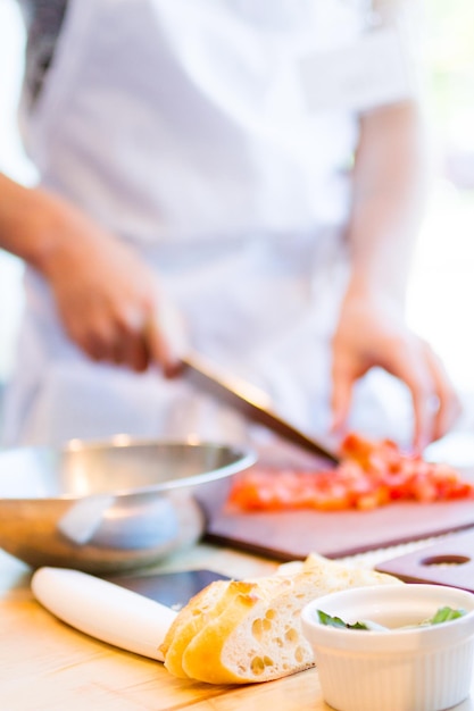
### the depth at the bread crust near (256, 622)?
31.4 inches

